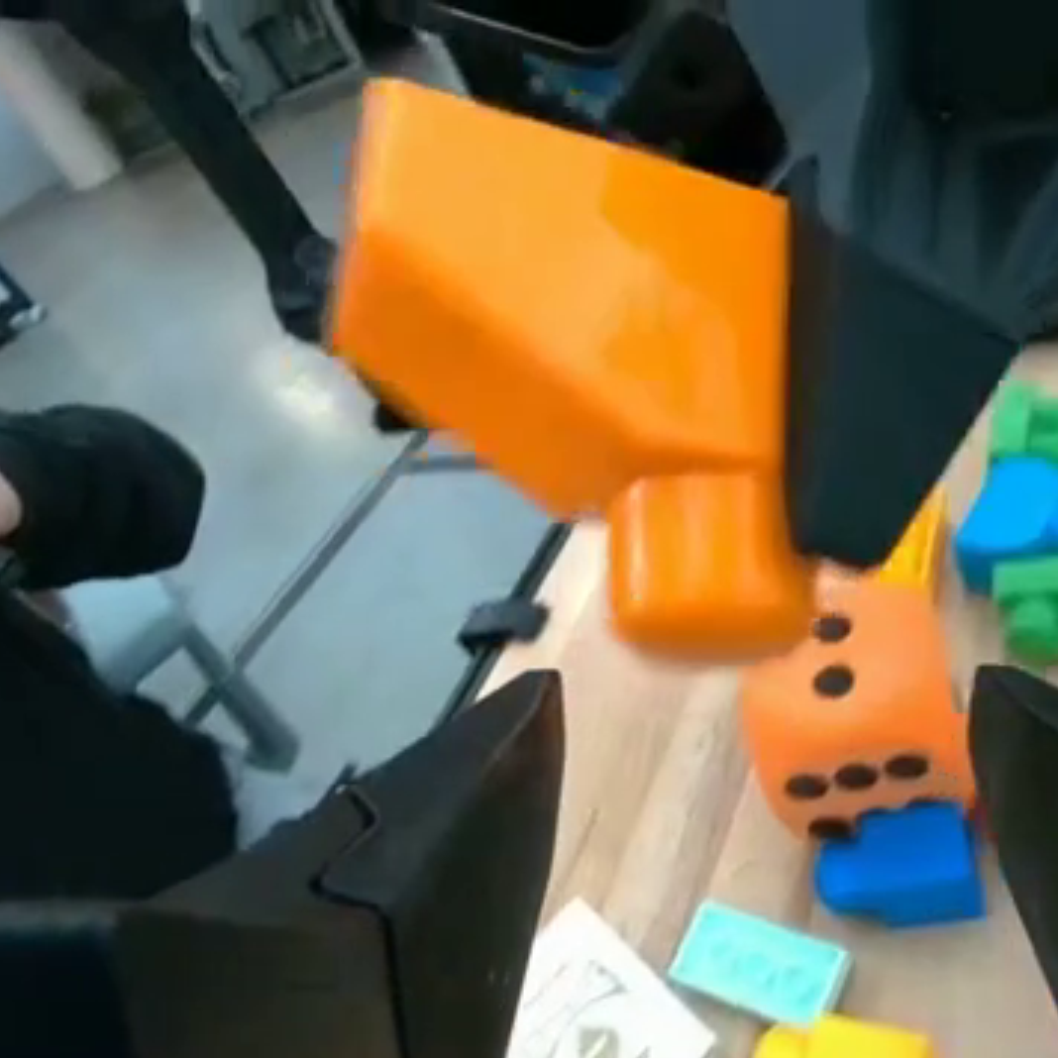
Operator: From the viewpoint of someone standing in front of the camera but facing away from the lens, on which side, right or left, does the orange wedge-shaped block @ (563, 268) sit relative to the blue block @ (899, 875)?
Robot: left
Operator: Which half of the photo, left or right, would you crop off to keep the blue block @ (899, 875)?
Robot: left
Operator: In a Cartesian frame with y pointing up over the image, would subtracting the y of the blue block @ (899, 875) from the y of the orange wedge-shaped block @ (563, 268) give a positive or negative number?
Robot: positive
